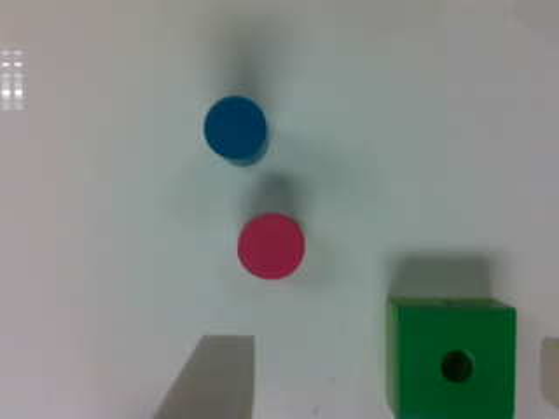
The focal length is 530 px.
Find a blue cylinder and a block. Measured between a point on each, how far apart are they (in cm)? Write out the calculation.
Blue cylinder: at (236, 130), depth ≈ 24.2 cm
Block: at (451, 353), depth ≈ 29.6 cm
Offset in the image plane ≈ 16.2 cm
Depth offset = 29.6 - 24.2 = 5.4 cm
Total distance = √(offset in the image plane² + depth offset²) = √(16.2² + 5.4²) = 17.1 cm
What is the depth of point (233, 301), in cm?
30.2
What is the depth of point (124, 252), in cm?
30.1
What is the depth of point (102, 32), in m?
0.299
